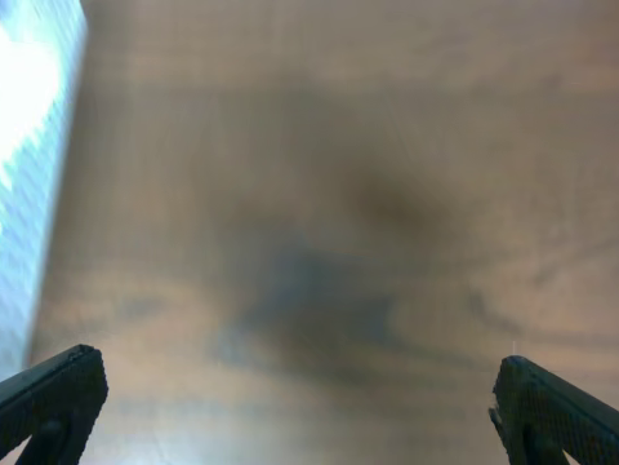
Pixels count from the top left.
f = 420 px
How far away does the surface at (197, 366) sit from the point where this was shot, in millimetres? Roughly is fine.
I'd estimate 260 millimeters.
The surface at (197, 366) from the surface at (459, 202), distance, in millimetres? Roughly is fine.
About 222 millimeters apart.
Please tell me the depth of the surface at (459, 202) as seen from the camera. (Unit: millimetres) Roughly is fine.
323 millimeters, roughly.
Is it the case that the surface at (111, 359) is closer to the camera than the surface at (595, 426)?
no
